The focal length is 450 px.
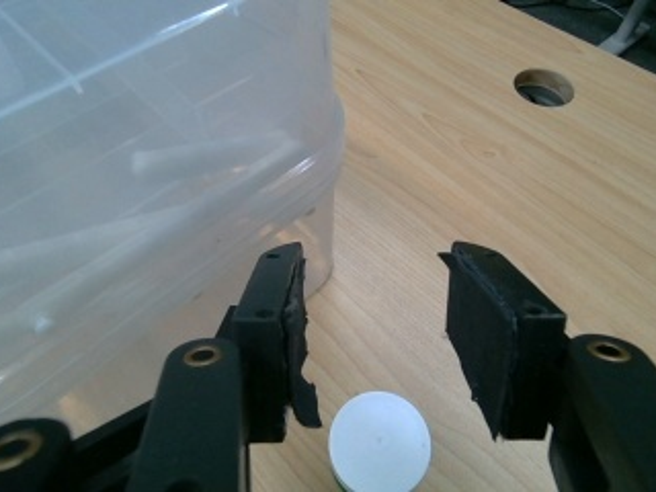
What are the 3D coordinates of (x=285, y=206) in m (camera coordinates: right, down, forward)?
(-0.017, -0.016, 0.180)

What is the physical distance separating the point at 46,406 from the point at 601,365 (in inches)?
6.27

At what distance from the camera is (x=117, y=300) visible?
152 mm

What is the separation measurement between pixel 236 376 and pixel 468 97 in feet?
1.150

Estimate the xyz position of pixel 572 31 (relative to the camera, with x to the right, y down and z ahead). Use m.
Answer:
(0.844, -0.739, 1.503)

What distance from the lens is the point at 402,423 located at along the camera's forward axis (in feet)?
0.569

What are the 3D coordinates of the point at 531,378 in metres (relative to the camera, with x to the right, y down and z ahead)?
(0.033, 0.021, 0.071)

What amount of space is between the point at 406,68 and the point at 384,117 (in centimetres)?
6.5

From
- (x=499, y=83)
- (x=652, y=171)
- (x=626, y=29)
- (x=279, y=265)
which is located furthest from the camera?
(x=626, y=29)

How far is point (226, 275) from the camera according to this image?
0.184 m

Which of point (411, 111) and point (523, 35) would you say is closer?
point (411, 111)

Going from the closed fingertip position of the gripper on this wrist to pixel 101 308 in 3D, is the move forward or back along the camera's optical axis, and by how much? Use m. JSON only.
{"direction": "forward", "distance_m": 0.037}

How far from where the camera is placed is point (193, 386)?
6.1cm

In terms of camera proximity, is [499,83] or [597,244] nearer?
[597,244]

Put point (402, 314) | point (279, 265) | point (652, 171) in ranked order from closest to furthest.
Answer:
point (279, 265)
point (402, 314)
point (652, 171)

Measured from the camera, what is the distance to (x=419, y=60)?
1.267ft

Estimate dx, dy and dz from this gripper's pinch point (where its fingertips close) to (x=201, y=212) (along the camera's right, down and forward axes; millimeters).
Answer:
(-57, -19, 49)

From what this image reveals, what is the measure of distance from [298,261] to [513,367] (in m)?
0.047

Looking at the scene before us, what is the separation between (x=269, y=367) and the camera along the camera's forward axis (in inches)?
2.88

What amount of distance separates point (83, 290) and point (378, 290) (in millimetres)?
164

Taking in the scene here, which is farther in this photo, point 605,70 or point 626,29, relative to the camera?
point 626,29

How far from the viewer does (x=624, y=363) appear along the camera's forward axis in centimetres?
6.3

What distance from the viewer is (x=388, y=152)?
0.327 meters

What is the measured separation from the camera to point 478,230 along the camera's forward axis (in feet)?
0.945

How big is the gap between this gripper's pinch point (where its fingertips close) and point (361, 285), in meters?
0.157

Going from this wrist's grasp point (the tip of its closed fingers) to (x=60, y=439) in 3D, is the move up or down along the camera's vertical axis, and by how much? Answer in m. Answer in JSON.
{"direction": "down", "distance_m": 0.017}

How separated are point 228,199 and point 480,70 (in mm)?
300
